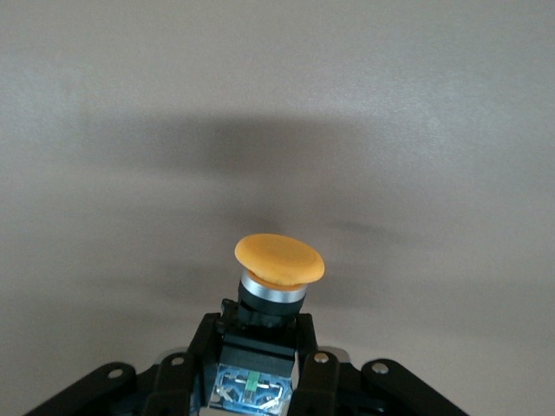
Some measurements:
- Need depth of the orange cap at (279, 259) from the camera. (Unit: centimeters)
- About 14.2 cm
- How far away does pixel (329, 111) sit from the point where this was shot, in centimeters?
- About 18.7 cm
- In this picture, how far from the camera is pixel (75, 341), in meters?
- About 0.246 m
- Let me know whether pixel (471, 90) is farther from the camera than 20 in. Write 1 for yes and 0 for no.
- 0
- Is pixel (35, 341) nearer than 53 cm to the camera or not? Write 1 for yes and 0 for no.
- 1
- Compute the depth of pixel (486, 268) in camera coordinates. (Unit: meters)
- About 0.196 m
